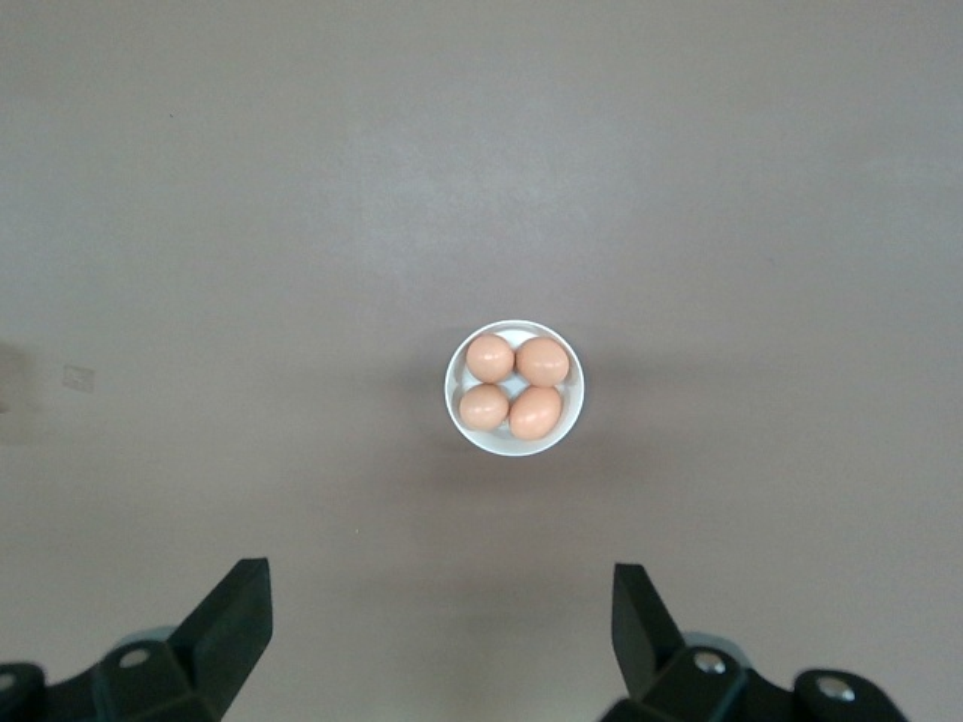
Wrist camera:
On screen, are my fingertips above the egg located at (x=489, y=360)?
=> no
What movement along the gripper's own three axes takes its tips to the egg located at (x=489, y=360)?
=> 1.8 cm to the right / 2.4 cm up / 33.1 cm forward
